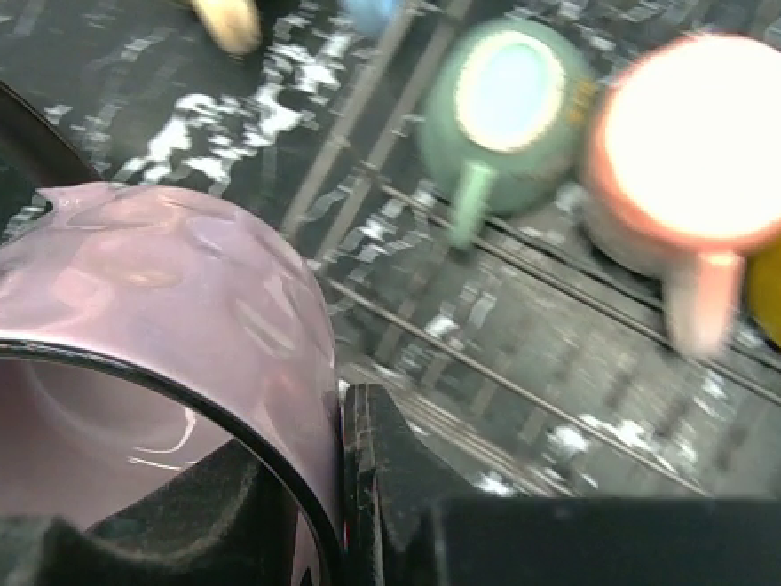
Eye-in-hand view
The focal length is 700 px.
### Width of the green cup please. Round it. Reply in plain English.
From the image, the width of the green cup is estimated at 7 centimetres.

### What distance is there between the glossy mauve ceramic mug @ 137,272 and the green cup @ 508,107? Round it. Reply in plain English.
A straight line from the glossy mauve ceramic mug @ 137,272 to the green cup @ 508,107 would be 23 centimetres long.

